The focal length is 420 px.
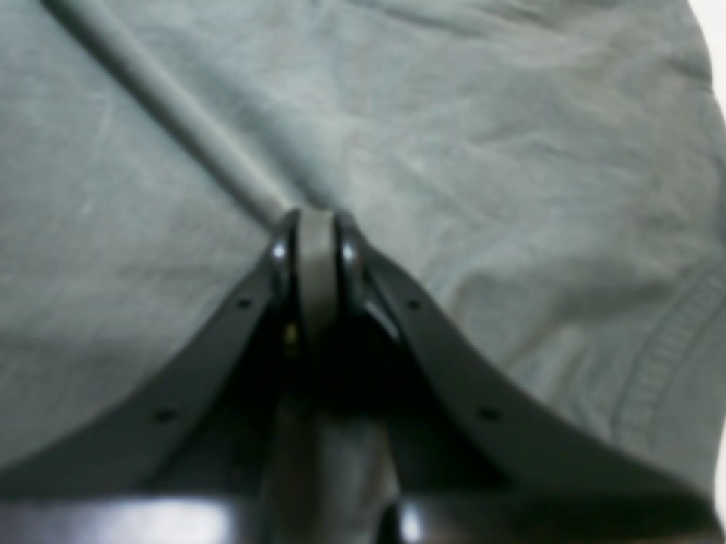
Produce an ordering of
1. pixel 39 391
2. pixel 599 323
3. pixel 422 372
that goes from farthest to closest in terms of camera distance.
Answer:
pixel 599 323
pixel 39 391
pixel 422 372

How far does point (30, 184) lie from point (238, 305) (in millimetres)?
92

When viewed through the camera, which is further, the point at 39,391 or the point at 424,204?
the point at 424,204

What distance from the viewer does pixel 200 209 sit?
0.13 metres

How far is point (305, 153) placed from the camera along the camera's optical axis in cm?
14.1

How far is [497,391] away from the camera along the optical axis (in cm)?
6.5

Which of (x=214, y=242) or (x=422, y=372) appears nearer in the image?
(x=422, y=372)

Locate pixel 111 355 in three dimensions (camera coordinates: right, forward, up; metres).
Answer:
(-0.071, 0.111, -0.023)

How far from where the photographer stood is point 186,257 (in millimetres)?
124

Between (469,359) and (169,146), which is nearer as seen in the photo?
(469,359)

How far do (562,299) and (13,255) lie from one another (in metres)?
0.17

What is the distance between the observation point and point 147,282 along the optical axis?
0.12 m

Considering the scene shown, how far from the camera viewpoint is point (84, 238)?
0.12 meters

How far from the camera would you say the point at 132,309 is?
0.12 meters

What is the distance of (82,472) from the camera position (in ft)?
0.15

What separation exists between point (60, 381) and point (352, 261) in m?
0.09

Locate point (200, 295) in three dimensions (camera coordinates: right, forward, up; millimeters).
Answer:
(-49, 122, -7)

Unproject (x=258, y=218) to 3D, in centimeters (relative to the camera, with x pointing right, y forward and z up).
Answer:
(-3.5, 13.4, 1.7)

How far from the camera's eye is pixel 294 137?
142 millimetres

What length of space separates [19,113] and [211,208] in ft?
0.23

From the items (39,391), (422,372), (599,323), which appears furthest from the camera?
(599,323)
